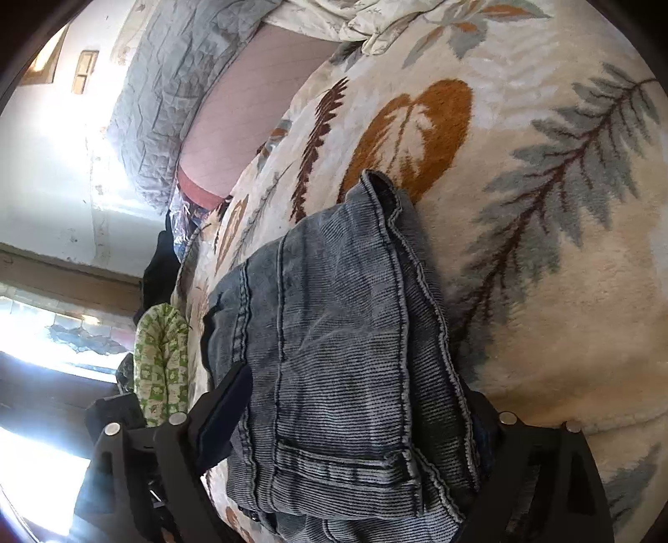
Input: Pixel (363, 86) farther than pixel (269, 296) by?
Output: 2.6 inches
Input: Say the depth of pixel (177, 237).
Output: 26.0 inches
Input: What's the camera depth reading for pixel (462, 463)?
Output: 2.5 inches
